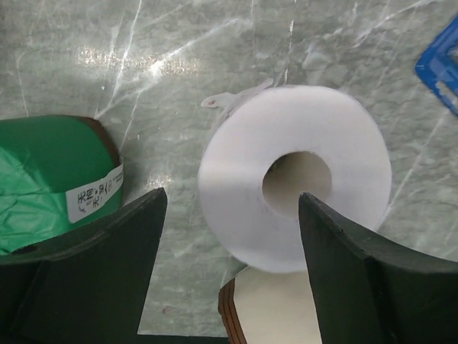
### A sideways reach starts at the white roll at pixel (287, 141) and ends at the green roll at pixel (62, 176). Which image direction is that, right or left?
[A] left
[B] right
A

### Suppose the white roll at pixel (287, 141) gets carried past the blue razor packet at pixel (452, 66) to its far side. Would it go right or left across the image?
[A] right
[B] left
A

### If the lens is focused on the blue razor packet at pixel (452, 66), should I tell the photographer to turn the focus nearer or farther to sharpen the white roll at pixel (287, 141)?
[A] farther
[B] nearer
B

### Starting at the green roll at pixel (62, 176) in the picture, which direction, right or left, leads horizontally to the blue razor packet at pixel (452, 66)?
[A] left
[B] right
B

